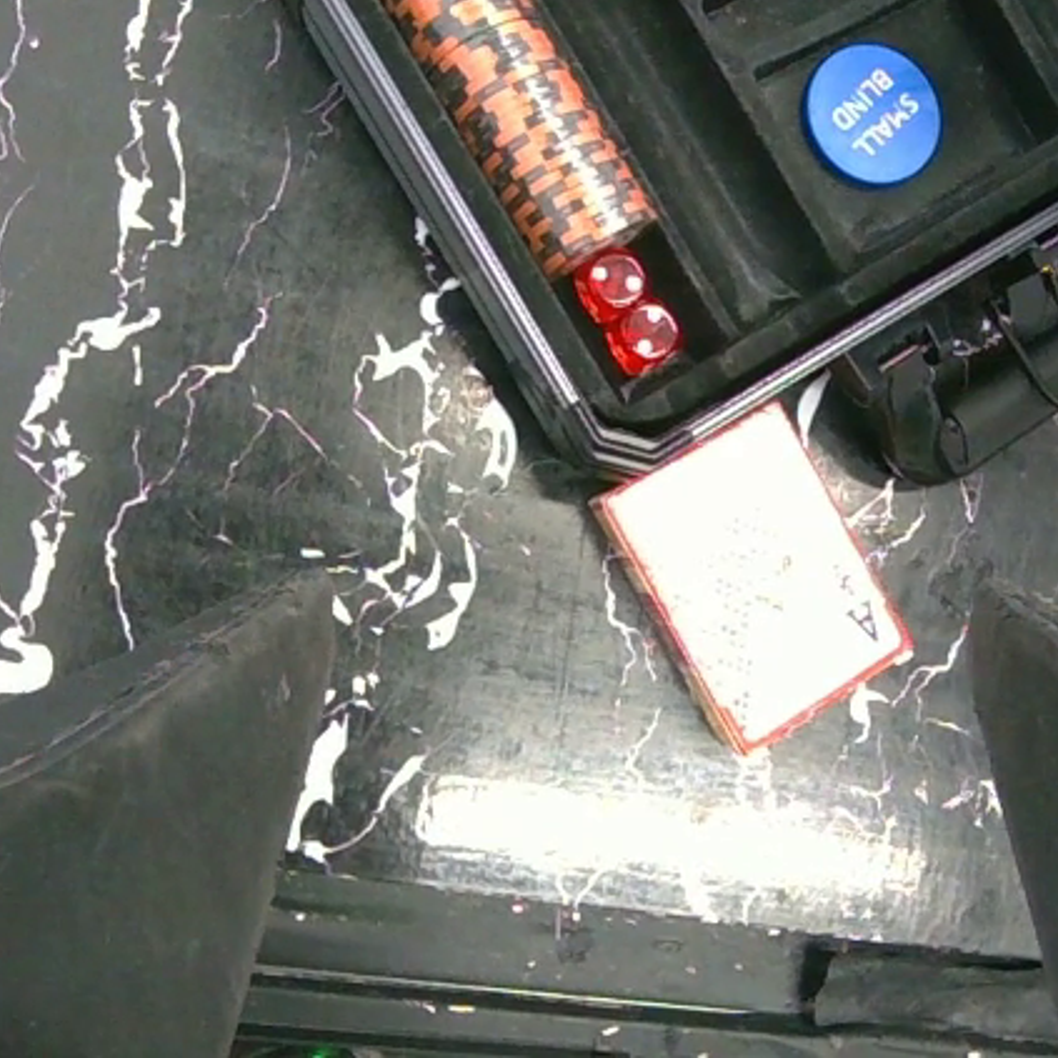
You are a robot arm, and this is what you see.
Operator: Does the blue Small Blind button near x=871, y=93 fit in 0.99 inches of space side to side?
A: Yes
B: No
Robot: B
Operator: what is distance of the red die near x=614, y=281 to the camera
A: 3.5 inches
B: 6.7 inches
C: 12.6 inches
Robot: C
Operator: From this vantage point, how far off is the blue Small Blind button near x=871, y=93?
A: 6.6 inches
B: 14.3 inches
Robot: B
